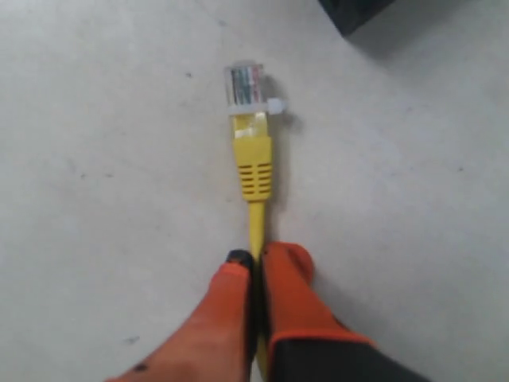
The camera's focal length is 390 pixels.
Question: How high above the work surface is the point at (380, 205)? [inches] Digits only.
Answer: 0.0

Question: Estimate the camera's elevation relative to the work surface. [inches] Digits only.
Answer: 4.8

